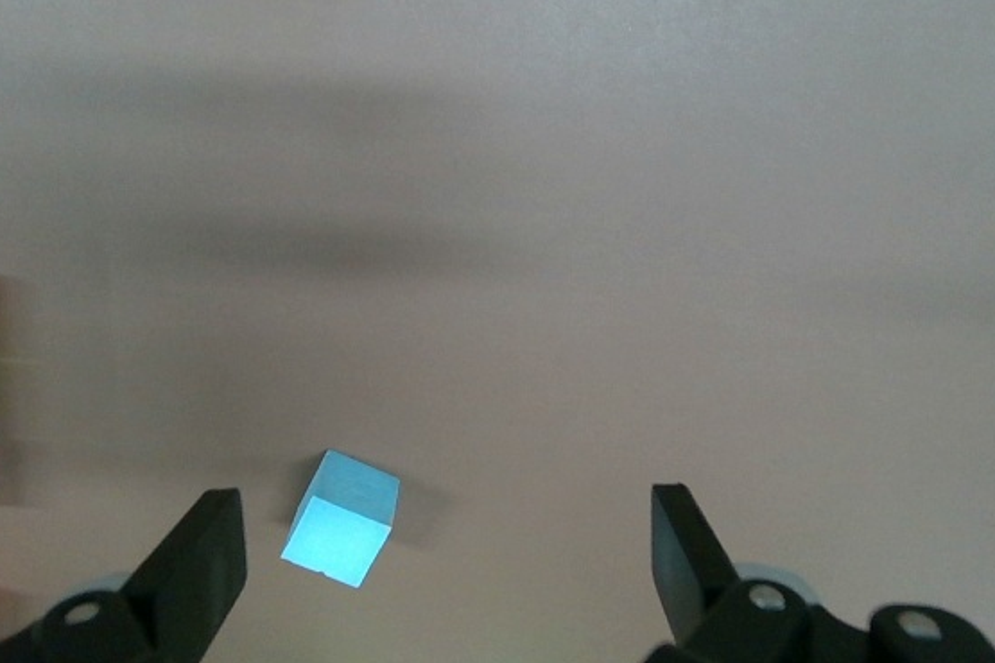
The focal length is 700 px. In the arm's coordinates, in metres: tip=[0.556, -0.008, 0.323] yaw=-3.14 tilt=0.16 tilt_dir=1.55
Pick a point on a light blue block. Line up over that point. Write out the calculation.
Light blue block: at (341, 527)
Where the gripper would land: (475, 199)
Error right in the image ≈ -0.097 m
Error up in the image ≈ -0.222 m
Image right, in the arm's axes = (cos(yaw), sin(yaw)) = (cos(-3.14), sin(-3.14)) = (-1.000, -0.002)
Image up, in the arm's axes = (-sin(yaw), cos(yaw)) = (0.002, -1.000)
Move = error right · image right + error up · image up = -0.097 · (-1.000, -0.002) + (-0.222) · (0.002, -1.000) = (0.097, 0.222) m
New position = tip + move = (0.556, -0.008) + (0.097, 0.222) = (0.653, 0.214) m
Length of the move = √(0.097² + 0.222²) = 0.242 m
Lined up before the move (within 0.02 m)? 0.242 ≥ 0.02, so no
